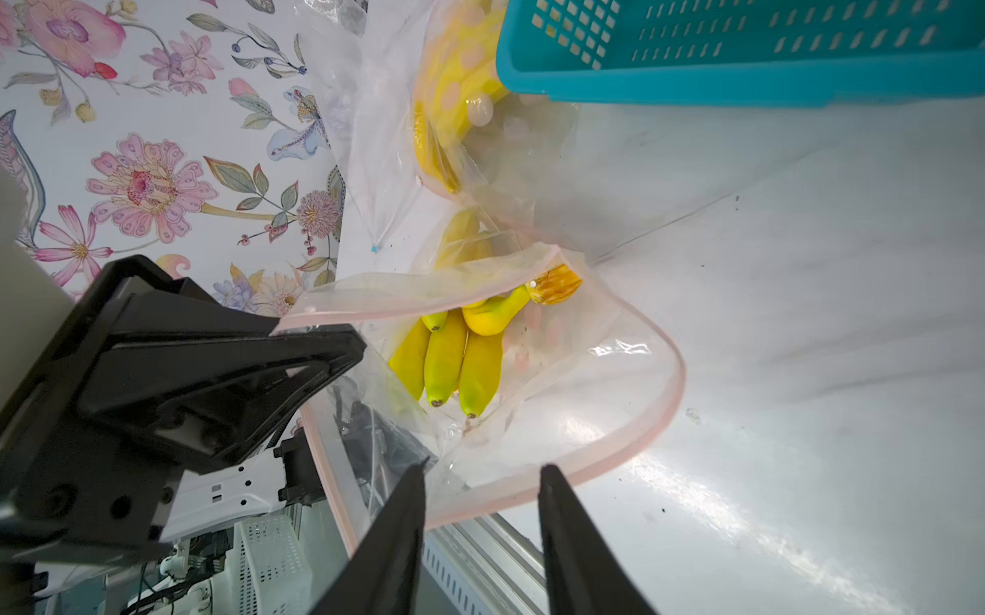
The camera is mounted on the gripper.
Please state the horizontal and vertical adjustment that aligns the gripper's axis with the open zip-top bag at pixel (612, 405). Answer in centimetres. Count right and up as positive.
(+10.8, -11.9)
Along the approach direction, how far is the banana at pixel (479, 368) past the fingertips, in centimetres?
14.5
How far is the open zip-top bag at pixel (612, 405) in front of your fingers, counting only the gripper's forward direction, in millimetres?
158
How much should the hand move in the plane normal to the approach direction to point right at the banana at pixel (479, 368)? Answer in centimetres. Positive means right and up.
(-0.3, -7.3)
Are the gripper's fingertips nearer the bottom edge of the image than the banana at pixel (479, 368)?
yes
